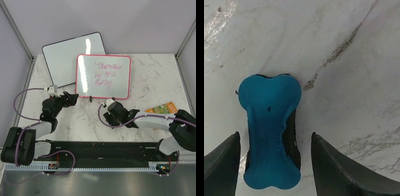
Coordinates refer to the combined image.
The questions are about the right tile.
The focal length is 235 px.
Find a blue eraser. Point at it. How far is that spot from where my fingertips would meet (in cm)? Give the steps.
Where the fingertips would meet: at (275, 140), depth ≈ 14.9 cm
Blue eraser: at (268, 113), depth ≈ 13.9 cm
Ahead = object depth - fingertip depth = 13.9 - 14.9 = -1.0 cm
Right of the fingertips ≈ -0.4 cm
Down from the fingertips ≈ -1.7 cm
Total distance = sqrt(ahead^2 + right^2 + down^2) = sqrt((-1.0)^2 + (-0.4)^2 + (-1.7)^2) = 2.0 cm
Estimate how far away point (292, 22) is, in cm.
14.7
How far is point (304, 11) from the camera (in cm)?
14.5
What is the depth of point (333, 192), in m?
0.087
